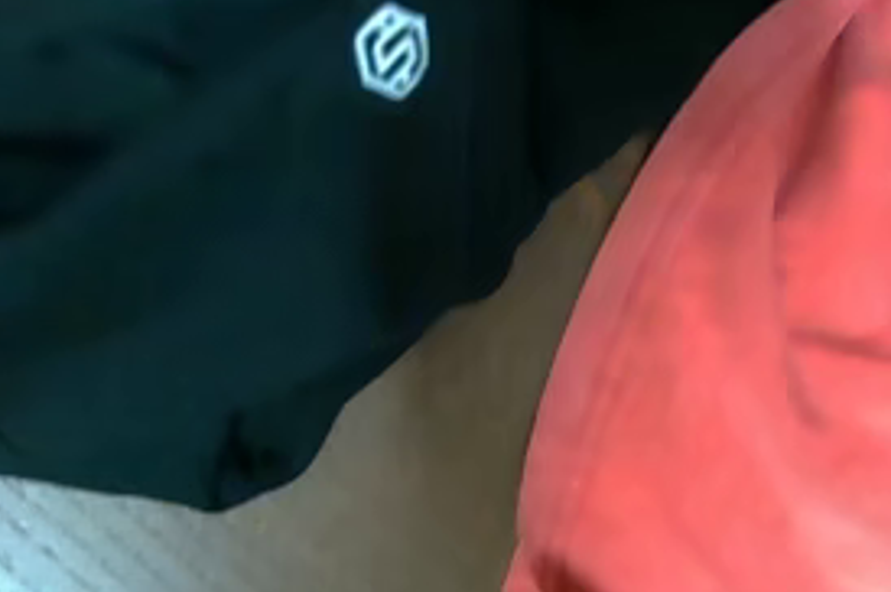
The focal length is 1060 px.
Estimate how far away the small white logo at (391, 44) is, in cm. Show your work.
True span ≈ 2.1 cm
Endpoints: (391, 4), (391, 99)
Span in the image = 99 - 4 = 95 px
Distance = focal length * true span / span in the image = 1060 * 2.1 / 95 = 23.4 cm
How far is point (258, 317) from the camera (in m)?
0.229
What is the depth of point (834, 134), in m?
0.287
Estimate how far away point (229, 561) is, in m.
0.249
